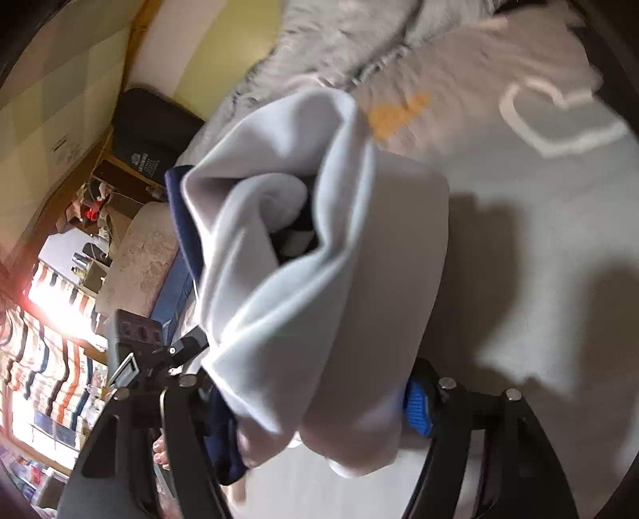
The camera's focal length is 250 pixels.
1. distance camera the dark case located at (151, 131)
[A] 86 centimeters
[B] 143 centimeters
A
2. Of the point at (414, 345) and the point at (139, 103), which lies nearer to the camera?
[A] the point at (414, 345)
[B] the point at (139, 103)
A
3. How much distance separates the camera from the point at (280, 73)?
[A] 23 centimeters
[B] 51 centimeters
[C] 75 centimeters
[D] 34 centimeters
B
4. Find the depth of the point at (230, 117).
[A] 16 centimeters
[B] 33 centimeters
[C] 8 centimeters
[D] 68 centimeters
D
